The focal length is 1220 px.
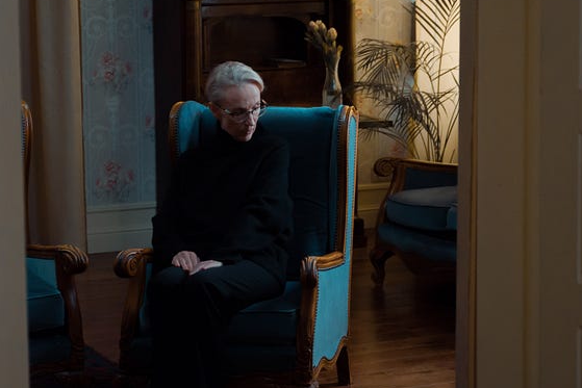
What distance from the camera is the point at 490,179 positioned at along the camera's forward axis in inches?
98.8

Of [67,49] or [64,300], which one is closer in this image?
[64,300]

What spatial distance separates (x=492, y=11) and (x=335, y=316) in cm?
180

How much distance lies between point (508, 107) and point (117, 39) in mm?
3983

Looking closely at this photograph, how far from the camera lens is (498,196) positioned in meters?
2.50

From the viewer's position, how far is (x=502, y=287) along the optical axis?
2521 millimetres

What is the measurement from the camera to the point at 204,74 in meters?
6.01

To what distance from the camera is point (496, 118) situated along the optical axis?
8.18ft

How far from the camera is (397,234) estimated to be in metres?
5.45

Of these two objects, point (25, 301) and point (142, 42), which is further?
point (142, 42)

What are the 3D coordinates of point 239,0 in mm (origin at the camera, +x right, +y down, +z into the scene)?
(-255, -968, 6092)

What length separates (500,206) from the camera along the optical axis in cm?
250

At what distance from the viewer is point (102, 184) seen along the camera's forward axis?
6293 millimetres

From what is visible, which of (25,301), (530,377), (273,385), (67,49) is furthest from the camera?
(67,49)

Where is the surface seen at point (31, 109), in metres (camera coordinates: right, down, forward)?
(-1.28, -0.42, 6.03)

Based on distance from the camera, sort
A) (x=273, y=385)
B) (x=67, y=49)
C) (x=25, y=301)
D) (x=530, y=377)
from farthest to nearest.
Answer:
1. (x=67, y=49)
2. (x=273, y=385)
3. (x=530, y=377)
4. (x=25, y=301)

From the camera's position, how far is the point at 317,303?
3863 millimetres

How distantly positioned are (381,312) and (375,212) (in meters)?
1.78

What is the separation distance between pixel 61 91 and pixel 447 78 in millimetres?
2120

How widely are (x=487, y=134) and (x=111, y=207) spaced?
4.04 metres

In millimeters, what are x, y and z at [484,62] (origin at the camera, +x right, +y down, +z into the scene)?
(396, -268, 2497)

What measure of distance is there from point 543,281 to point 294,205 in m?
1.86

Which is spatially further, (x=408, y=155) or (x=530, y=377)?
(x=408, y=155)
